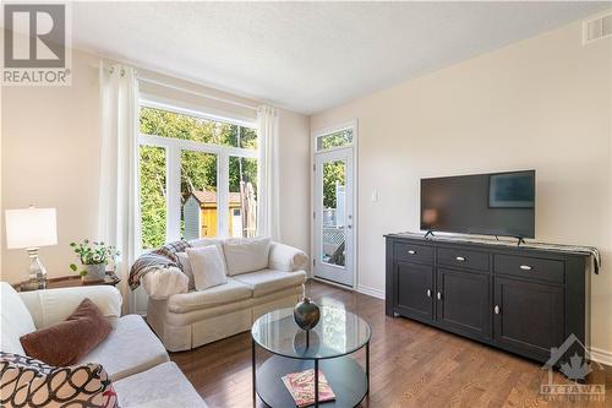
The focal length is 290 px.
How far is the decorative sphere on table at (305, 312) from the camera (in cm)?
185.0
